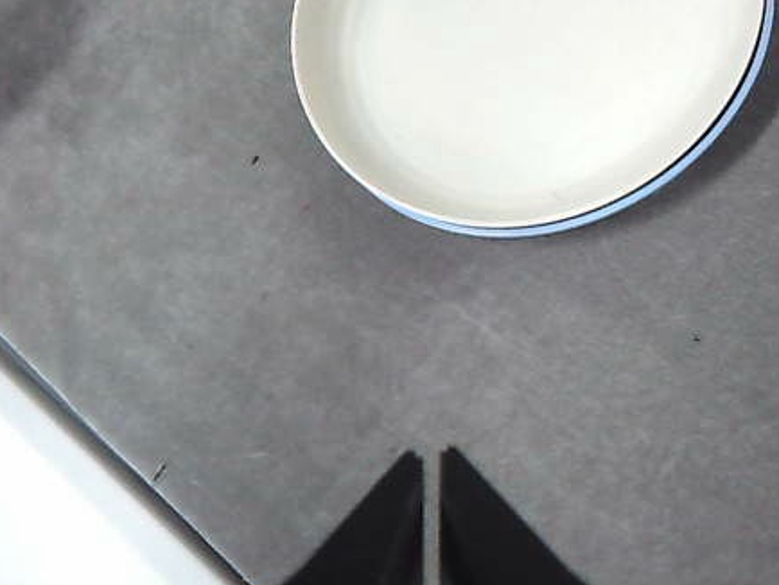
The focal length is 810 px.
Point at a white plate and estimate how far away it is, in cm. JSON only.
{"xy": [530, 24], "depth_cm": 37.0}
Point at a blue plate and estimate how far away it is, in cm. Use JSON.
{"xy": [743, 90], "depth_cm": 31.7}
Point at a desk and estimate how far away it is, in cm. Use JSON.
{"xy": [736, 429], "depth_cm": 29.7}
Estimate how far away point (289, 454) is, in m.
0.350
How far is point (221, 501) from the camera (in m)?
0.353
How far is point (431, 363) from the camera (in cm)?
34.3
